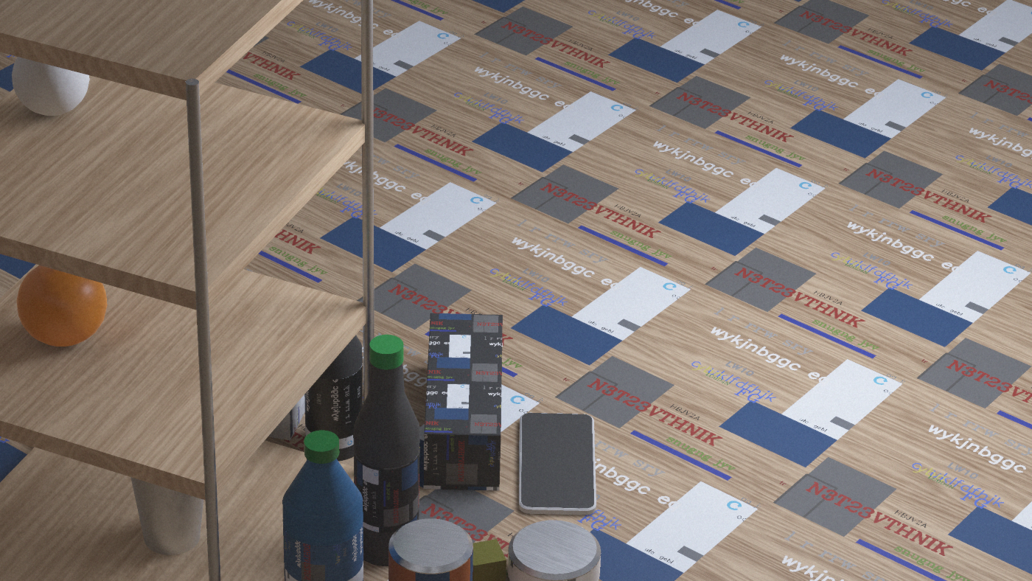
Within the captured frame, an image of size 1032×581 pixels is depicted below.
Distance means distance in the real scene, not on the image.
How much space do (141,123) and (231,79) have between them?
2.883 feet

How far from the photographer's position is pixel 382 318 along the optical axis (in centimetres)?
294.2

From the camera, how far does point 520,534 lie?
2.60 meters

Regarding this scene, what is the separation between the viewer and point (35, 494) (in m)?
2.66

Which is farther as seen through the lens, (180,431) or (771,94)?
(771,94)

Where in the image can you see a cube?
(489, 562)

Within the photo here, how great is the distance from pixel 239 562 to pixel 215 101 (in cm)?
42.5

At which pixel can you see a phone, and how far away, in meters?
(556, 464), 2.733 meters

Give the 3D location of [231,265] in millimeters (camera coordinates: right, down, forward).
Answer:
(-231, -20, 2294)

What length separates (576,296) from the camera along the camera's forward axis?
2.98m

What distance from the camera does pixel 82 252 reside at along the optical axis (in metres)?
2.30

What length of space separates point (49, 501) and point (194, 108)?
63.1cm

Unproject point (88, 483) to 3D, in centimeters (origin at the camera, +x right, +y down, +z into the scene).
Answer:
(-40.4, 18.3, 267.5)

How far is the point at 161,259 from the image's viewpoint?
2293 millimetres

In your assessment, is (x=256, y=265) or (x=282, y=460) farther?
(x=256, y=265)

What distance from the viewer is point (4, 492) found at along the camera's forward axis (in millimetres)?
2660

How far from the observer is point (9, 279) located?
9.789 feet

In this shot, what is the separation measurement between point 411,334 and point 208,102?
19.62 inches

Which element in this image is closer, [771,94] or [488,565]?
[488,565]
